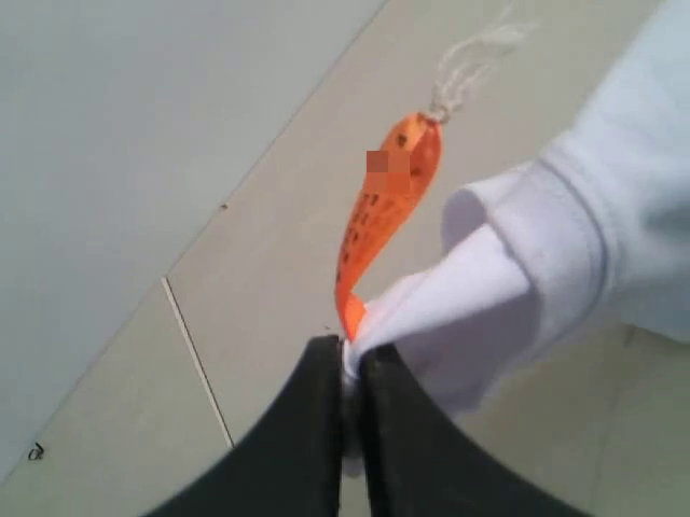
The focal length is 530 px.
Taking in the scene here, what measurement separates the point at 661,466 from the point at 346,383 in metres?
0.30

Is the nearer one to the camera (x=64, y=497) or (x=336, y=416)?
(x=336, y=416)

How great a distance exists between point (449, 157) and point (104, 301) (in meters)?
0.43

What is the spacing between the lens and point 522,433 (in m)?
0.36

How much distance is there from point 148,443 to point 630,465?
1.627 ft

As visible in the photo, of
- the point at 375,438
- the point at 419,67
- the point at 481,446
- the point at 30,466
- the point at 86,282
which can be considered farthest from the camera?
the point at 30,466

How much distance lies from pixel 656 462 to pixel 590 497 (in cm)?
4.6

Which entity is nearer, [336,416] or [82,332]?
[336,416]

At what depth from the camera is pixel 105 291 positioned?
612 millimetres

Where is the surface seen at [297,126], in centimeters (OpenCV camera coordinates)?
(-4.7, -11.2, 55.0)

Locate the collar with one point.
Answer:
[540, 248]

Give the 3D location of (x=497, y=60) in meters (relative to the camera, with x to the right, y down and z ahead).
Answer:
(0.120, -0.135, 0.414)

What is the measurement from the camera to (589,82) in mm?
375

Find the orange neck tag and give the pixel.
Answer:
(383, 210)

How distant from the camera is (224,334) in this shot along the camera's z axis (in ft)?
1.85

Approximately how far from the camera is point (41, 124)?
441 mm

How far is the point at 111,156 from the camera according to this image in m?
0.49

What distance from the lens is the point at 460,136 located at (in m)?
0.43

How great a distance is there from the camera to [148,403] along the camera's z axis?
0.62m
